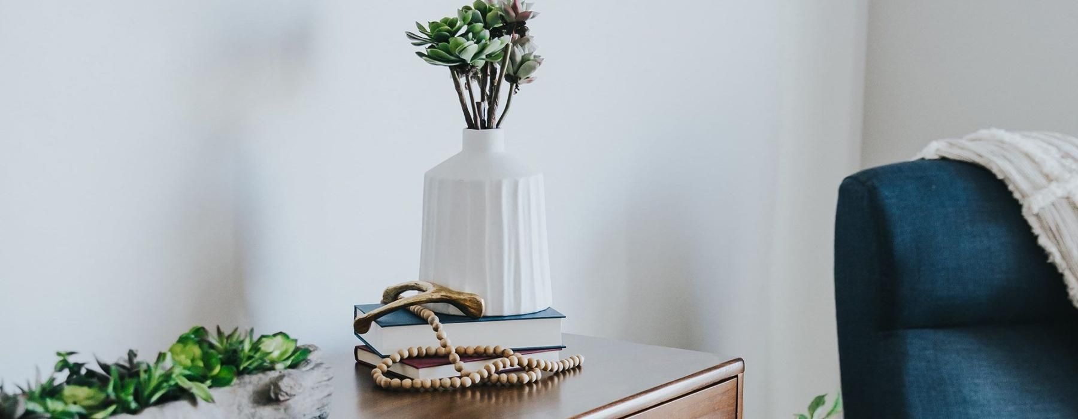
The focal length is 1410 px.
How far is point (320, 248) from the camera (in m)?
1.673
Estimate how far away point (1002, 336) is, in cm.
187.0
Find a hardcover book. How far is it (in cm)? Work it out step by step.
Location: (463, 330)
Endpoints: (357, 334), (560, 330)
Size in pixels = sqrt((560 - 357)^2 + (334 - 330)^2) = 203 px
True size ≈ 22.4 cm
Distance from the camera = focal length * true size / size in pixels = 1410 * 22.4 / 203 = 155.6 cm
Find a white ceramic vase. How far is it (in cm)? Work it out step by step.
Location: (486, 228)
Endpoints: (467, 129), (503, 315)
Size in pixels = sqrt((503 - 467)^2 + (315 - 129)^2) = 189 px
True size ≈ 21.2 cm
Distance from the camera = focal length * true size / size in pixels = 1410 * 21.2 / 189 = 158.2 cm
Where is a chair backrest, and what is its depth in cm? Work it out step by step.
Location: (940, 249)
Endpoints: (836, 214), (1065, 292)
Size in pixels = sqrt((1065 - 836)^2 + (292 - 214)^2) = 242 px
True size ≈ 31.5 cm
Distance from the camera = focal length * true size / size in pixels = 1410 * 31.5 / 242 = 183.5 cm
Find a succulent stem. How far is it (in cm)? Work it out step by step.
Location: (498, 85)
Endpoints: (487, 125), (509, 42)
Size in pixels = sqrt((509 - 487)^2 + (125 - 42)^2) = 86 px
True size ≈ 9.9 cm
Distance from the camera = focal length * true size / size in pixels = 1410 * 9.9 / 86 = 162.3 cm
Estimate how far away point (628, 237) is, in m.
2.182
